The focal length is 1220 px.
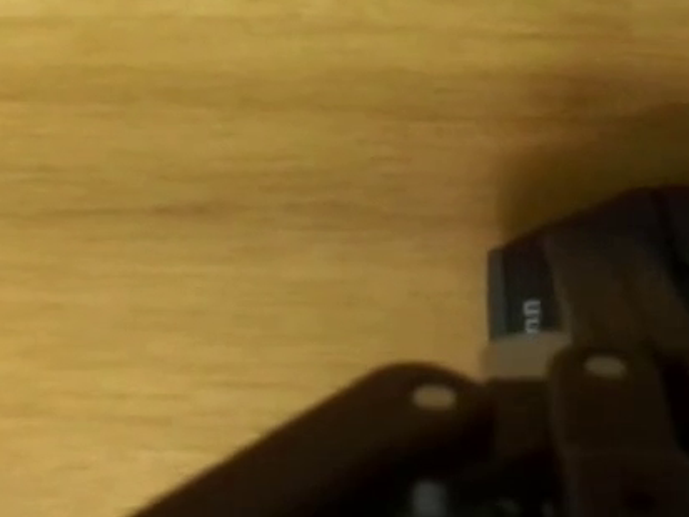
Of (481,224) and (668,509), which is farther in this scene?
(481,224)

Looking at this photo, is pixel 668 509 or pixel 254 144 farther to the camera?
pixel 254 144

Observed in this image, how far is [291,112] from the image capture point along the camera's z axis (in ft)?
0.63

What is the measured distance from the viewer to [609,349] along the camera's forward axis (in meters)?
0.13

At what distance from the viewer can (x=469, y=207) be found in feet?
0.64

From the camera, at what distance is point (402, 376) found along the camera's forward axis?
0.12m

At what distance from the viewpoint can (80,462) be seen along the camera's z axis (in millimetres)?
218

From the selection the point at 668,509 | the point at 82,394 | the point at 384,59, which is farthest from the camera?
the point at 82,394

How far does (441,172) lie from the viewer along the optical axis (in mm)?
194

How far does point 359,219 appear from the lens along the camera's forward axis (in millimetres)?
198

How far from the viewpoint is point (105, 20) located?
186 mm

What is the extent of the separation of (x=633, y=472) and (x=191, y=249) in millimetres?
112

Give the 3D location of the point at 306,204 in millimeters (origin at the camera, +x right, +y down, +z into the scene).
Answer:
(-6, -9, 197)

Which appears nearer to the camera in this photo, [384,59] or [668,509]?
[668,509]

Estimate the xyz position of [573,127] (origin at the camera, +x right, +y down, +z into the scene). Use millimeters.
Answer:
(36, -21, 190)

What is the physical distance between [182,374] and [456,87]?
0.223 feet

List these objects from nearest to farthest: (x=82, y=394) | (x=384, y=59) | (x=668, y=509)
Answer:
(x=668, y=509) → (x=384, y=59) → (x=82, y=394)

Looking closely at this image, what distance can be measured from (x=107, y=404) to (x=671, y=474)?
131 millimetres

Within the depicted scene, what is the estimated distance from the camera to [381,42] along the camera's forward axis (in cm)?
18.6

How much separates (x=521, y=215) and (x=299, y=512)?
0.335 feet

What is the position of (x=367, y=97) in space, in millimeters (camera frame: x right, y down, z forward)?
(4, -25, 190)

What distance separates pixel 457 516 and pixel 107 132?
0.10m

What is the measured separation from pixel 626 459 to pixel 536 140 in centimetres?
9.4
